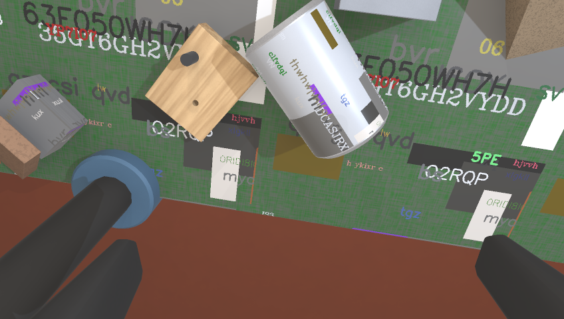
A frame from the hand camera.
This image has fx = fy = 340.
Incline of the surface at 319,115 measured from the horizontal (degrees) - 15 degrees
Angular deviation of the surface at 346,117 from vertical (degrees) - 80 degrees
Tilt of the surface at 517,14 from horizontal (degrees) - 90 degrees
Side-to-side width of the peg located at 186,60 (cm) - 1.0 centimetres
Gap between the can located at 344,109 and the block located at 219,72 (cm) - 0.9 centimetres
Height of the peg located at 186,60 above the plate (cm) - 1.9 centimetres
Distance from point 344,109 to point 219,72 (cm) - 11.8 centimetres
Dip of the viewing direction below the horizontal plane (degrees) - 66 degrees
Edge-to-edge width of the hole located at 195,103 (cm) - 0.6 centimetres
